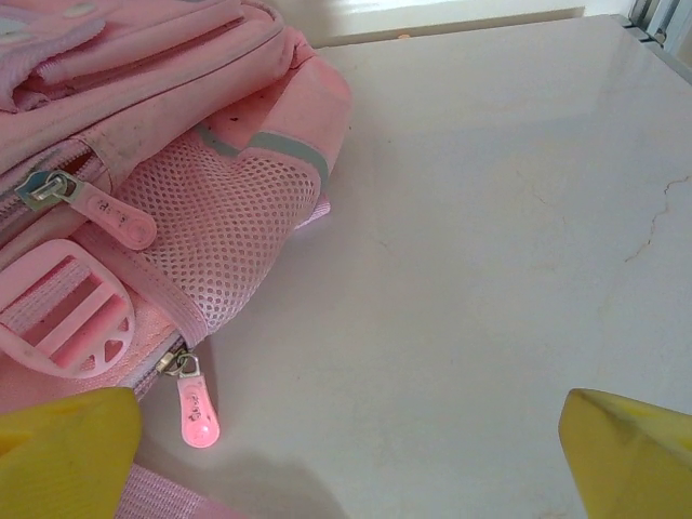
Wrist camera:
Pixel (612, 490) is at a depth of 7.7cm.
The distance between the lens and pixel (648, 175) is 23.3cm.
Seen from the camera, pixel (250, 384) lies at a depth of 17.5cm.
